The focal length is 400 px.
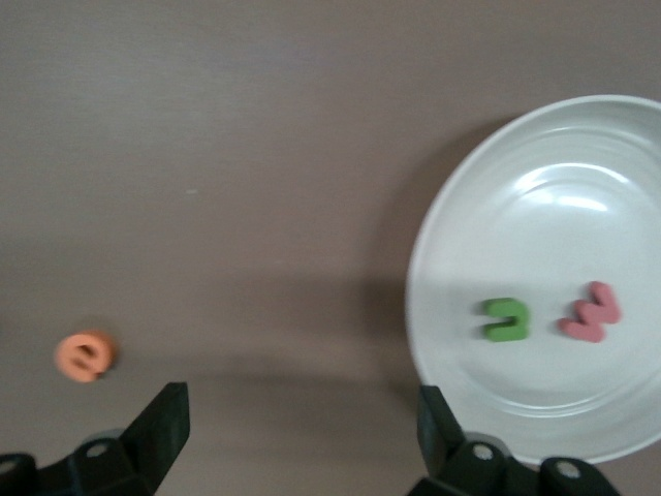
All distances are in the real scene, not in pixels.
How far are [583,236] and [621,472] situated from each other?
0.519 feet

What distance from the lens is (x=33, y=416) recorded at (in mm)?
221

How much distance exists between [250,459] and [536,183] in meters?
0.226

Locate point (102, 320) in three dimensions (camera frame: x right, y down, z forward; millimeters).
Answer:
(-126, 39, 217)

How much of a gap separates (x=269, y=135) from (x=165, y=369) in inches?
5.56

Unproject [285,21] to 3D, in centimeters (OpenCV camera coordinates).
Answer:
(-2.4, -11.7, 20.3)

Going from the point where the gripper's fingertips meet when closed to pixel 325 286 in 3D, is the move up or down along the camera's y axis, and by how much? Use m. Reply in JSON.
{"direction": "up", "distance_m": 0.039}

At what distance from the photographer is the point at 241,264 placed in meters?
0.218

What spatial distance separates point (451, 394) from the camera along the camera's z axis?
0.737ft

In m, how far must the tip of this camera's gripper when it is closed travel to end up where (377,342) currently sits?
0.075

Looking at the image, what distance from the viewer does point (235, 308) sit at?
221mm

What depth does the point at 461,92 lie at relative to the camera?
214mm

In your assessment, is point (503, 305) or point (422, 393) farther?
point (503, 305)

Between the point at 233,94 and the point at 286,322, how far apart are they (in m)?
0.125

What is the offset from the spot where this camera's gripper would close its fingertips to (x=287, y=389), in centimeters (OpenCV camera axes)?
(-1.5, 2.1, 6.6)

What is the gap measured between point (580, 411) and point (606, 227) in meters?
0.111

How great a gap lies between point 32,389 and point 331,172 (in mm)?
203

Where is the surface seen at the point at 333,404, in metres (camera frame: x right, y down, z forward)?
(0.000, 0.090, 0.233)

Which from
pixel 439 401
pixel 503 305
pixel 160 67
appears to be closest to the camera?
pixel 439 401

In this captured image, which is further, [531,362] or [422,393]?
[531,362]

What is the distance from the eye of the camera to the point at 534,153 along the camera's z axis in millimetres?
211

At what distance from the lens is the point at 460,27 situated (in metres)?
0.209

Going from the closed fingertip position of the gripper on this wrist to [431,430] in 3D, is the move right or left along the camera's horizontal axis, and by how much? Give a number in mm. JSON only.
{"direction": "right", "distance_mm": 42}

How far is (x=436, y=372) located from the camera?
0.720 ft

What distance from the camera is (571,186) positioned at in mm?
219

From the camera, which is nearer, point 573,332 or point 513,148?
point 513,148

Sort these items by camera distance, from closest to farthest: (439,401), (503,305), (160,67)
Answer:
(439,401)
(160,67)
(503,305)
